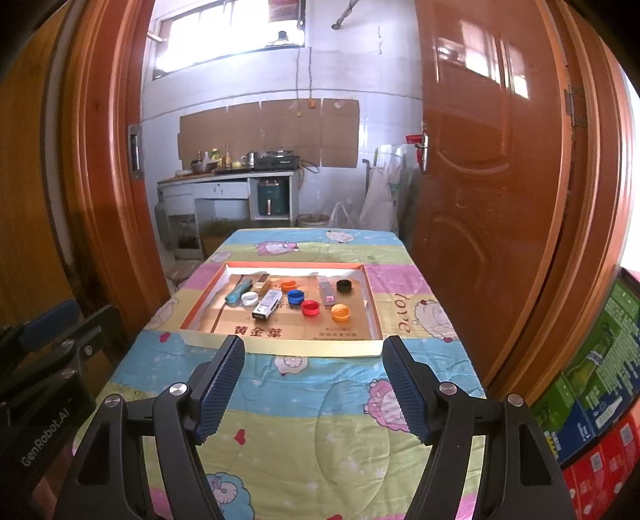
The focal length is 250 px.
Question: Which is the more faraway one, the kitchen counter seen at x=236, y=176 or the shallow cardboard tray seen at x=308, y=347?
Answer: the kitchen counter

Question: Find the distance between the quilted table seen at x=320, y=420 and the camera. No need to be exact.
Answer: ~24 cm

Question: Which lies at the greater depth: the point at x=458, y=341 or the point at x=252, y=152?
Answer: the point at x=252, y=152

